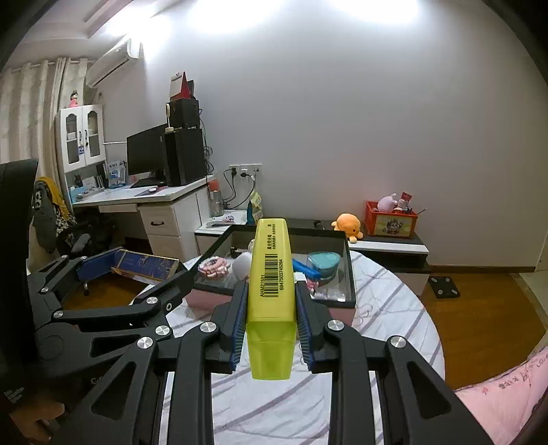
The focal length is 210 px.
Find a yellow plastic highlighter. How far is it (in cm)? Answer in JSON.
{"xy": [271, 325], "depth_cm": 9.2}
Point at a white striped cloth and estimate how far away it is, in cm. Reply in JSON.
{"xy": [286, 411], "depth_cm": 17.7}
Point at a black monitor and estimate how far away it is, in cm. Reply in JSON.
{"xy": [145, 145], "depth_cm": 136.5}
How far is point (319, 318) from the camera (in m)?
0.083
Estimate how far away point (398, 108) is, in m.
1.002
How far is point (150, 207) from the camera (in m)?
1.119
